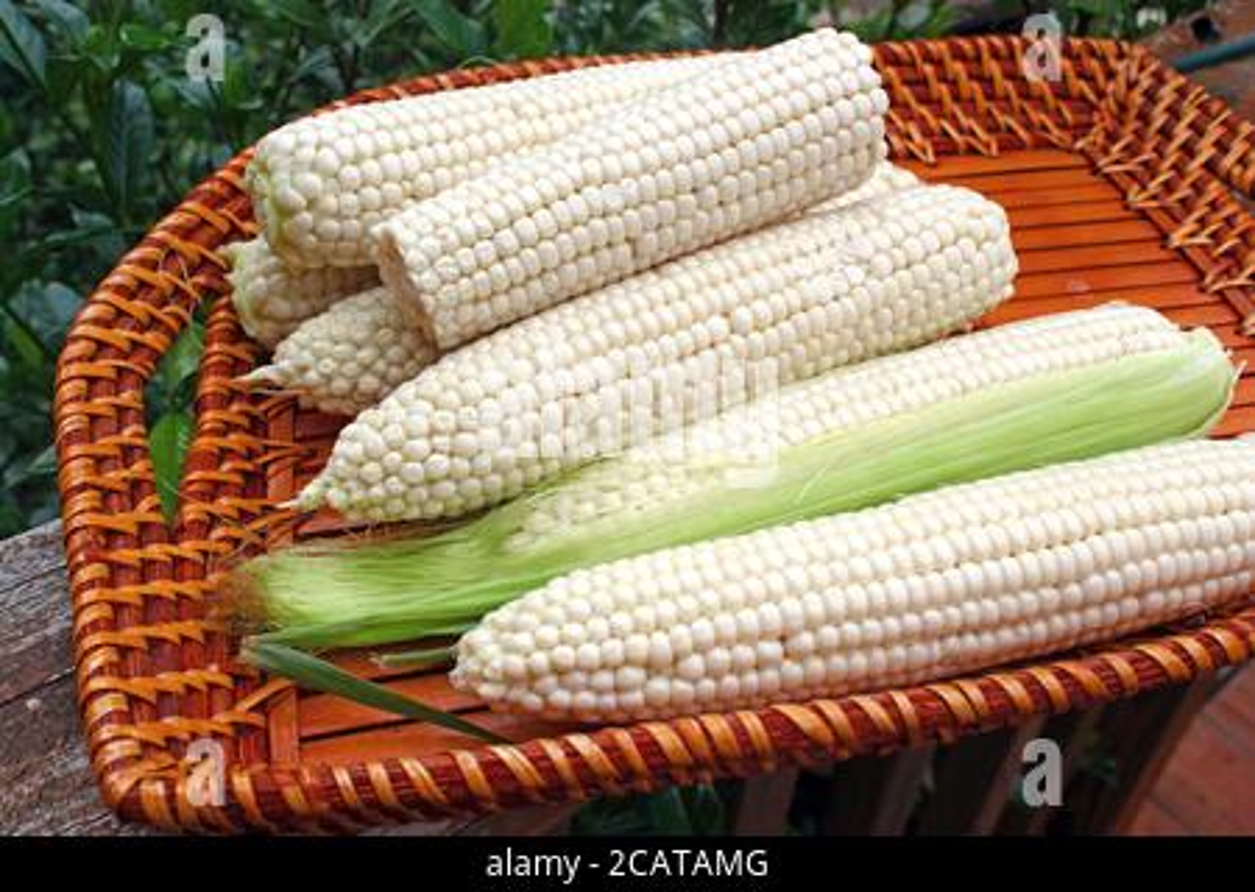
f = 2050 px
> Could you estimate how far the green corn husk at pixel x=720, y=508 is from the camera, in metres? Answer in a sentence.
Looking through the camera, the green corn husk at pixel x=720, y=508 is about 0.449 metres away.
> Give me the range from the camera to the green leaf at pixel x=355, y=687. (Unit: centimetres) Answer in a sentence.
The distance between the lens and the green leaf at pixel x=355, y=687 is 42.2 centimetres.
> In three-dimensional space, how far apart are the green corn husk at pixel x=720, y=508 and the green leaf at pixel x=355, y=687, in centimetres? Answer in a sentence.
In the real scene, the green corn husk at pixel x=720, y=508 and the green leaf at pixel x=355, y=687 are separated by 8.9 centimetres, point to point.
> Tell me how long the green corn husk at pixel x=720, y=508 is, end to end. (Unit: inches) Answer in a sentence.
At full length, the green corn husk at pixel x=720, y=508 measures close to 8.7 inches.
